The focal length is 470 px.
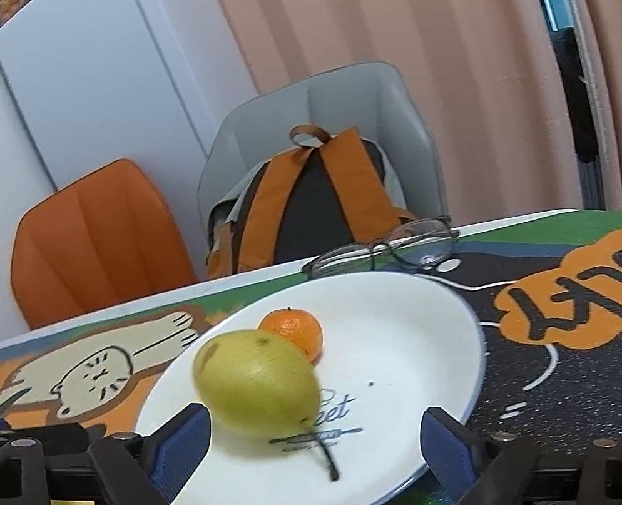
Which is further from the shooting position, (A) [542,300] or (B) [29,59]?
(B) [29,59]

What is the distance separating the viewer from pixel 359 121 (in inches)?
30.02

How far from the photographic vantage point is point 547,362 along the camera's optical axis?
9.20 inches

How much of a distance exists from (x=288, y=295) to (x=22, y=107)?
3.910ft

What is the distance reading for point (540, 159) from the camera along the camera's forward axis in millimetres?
1351

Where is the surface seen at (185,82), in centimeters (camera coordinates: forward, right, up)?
(102.3, -29.2, 40.6)

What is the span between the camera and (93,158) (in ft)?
3.71

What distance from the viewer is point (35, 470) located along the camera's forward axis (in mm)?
69

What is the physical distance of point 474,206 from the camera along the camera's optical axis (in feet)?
4.78

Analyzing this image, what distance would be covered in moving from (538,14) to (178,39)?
1.03 metres

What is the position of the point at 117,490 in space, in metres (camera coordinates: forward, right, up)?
(0.067, -0.033, -0.039)

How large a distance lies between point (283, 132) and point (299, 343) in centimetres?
63.2

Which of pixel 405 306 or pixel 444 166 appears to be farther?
pixel 444 166

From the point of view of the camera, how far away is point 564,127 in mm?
1291

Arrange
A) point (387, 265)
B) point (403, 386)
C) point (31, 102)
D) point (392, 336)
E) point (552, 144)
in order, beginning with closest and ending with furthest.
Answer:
point (403, 386) → point (392, 336) → point (387, 265) → point (31, 102) → point (552, 144)

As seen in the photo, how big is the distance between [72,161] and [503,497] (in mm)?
1310

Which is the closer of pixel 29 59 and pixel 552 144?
pixel 29 59

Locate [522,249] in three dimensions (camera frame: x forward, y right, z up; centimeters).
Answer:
(34.8, 16.9, 0.5)

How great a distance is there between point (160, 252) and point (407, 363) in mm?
898

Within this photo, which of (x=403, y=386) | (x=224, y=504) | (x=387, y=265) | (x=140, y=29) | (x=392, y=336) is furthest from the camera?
(x=140, y=29)

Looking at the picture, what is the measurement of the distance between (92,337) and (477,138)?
1247 millimetres

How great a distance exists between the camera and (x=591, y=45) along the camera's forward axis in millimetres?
1127

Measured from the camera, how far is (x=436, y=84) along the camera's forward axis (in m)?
1.33
